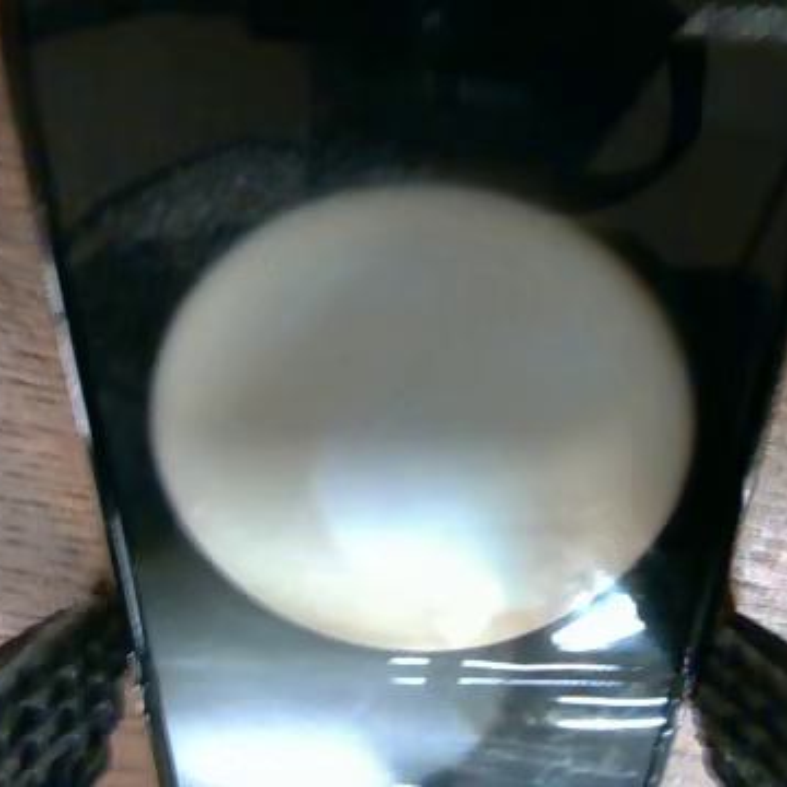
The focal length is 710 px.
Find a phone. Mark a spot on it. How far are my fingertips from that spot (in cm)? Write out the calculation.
Where the fingertips would meet: pixel (416, 646), depth ≈ 9.5 cm
Phone: pixel (652, 112), depth ≈ 6.6 cm
Forward = object depth − fingertip depth = 6.6 − 9.5 = -2.9 cm
Right of the fingertips ≈ 2.2 cm
Down from the fingertips ≈ -6.0 cm
Total distance = √(forward² + right² + down²) = √((-2.9)² + 2.2² + (-6.0)²) = 7.0 cm
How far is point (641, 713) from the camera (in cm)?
10.0
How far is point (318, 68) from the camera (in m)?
0.065
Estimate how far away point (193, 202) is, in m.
0.070
